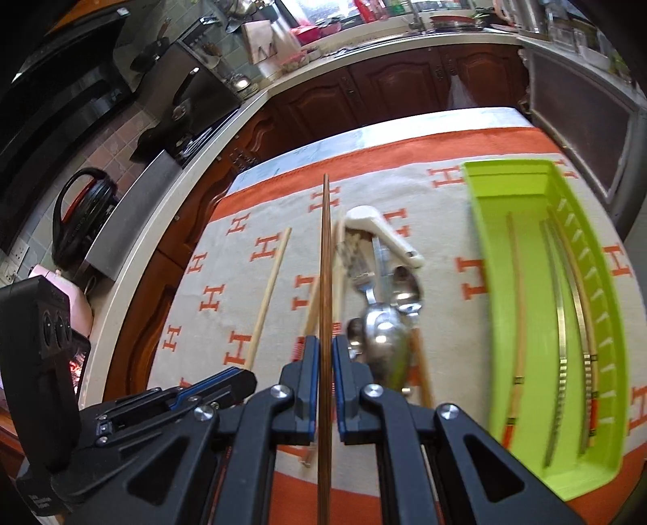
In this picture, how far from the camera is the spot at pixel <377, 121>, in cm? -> 87.5cm
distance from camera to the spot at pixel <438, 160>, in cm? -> 29.0cm
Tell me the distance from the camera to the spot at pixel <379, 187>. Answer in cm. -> 30.9cm
